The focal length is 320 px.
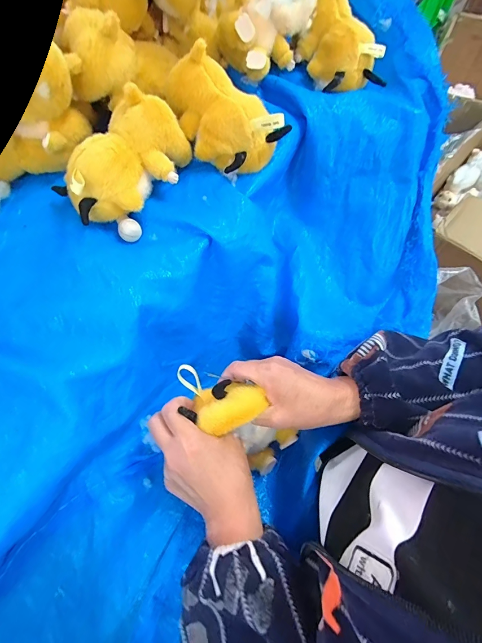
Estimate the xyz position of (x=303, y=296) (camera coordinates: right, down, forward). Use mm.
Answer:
(85, -34, 433)

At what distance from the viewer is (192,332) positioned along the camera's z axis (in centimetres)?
39.2

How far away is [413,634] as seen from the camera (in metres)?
0.147

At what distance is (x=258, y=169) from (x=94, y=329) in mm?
267

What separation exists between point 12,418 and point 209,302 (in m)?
0.232

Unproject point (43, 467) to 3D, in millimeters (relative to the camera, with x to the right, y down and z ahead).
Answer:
(-168, 124, 269)

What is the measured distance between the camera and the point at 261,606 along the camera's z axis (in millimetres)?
225

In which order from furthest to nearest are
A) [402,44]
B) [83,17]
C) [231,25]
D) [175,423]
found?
[402,44] → [231,25] → [83,17] → [175,423]

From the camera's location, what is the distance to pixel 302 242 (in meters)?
0.496

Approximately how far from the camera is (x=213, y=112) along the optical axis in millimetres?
354

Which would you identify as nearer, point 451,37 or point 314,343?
point 314,343

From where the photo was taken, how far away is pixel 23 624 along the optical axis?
1.021 feet

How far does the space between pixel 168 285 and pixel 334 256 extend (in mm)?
280

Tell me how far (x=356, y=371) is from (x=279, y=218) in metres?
0.286

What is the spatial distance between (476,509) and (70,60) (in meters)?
0.520

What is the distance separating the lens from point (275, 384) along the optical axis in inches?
11.68

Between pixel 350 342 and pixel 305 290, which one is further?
pixel 305 290

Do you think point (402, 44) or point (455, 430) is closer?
point (455, 430)

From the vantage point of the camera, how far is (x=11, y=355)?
289 millimetres

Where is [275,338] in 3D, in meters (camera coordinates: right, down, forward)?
(0.049, 0.024, 0.450)

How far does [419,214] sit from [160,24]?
434mm

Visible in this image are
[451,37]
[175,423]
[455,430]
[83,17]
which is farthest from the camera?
[451,37]

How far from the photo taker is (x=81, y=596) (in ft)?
1.054
